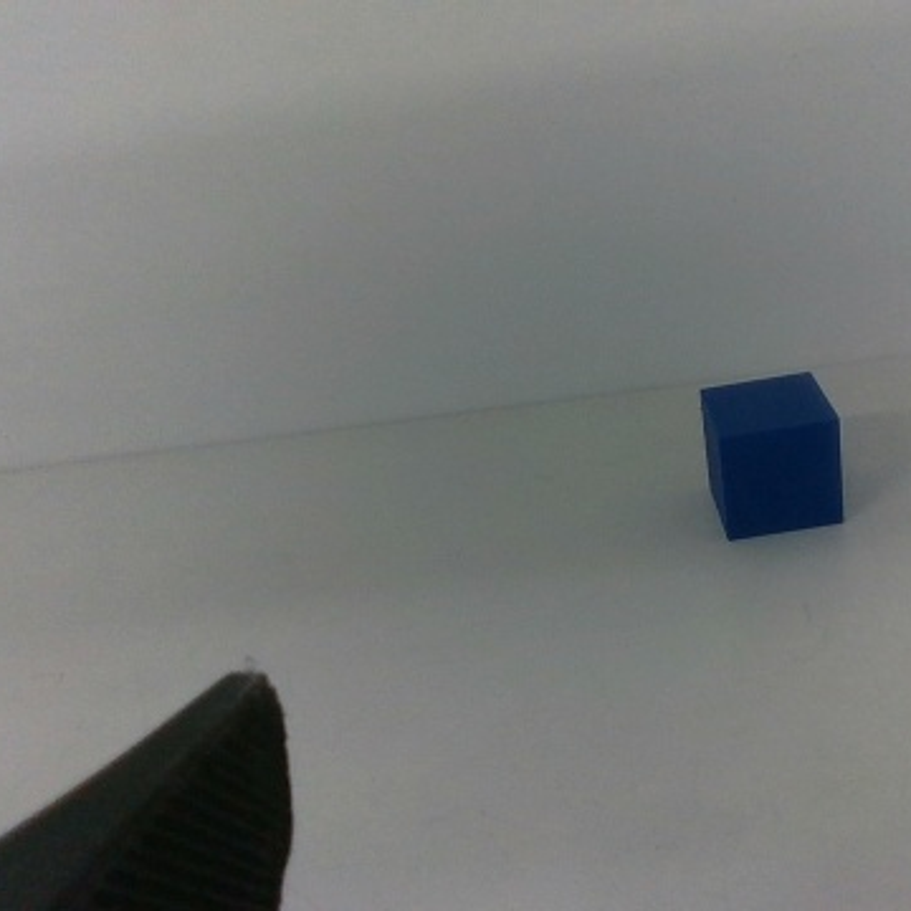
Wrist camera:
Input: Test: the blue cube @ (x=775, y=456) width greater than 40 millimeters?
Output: yes
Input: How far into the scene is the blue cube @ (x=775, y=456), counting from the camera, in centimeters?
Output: I'd say 47 centimeters.
